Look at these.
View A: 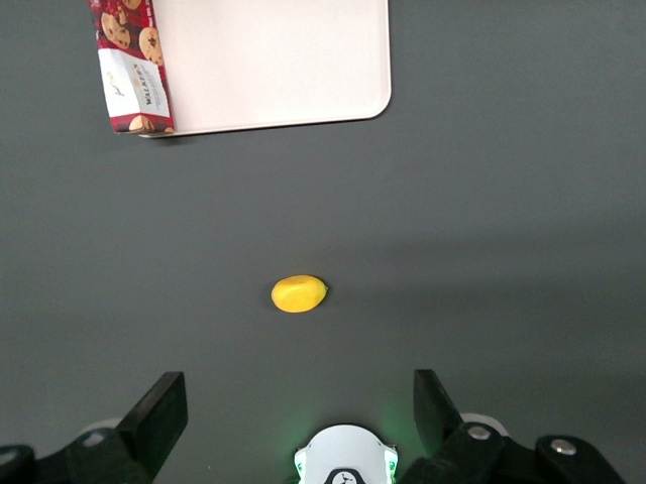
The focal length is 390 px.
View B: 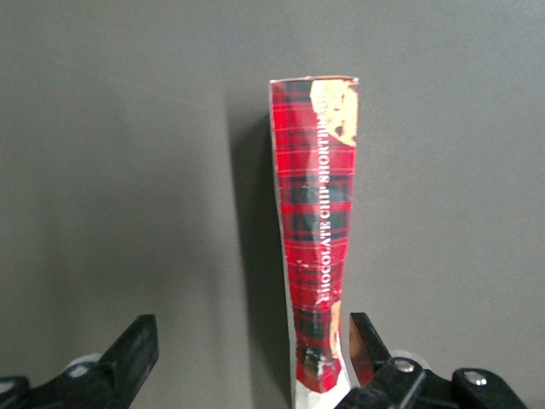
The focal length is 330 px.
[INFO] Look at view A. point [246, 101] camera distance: 21 in
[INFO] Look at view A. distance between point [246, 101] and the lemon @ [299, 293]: 11 in
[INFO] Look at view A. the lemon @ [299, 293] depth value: 23 in
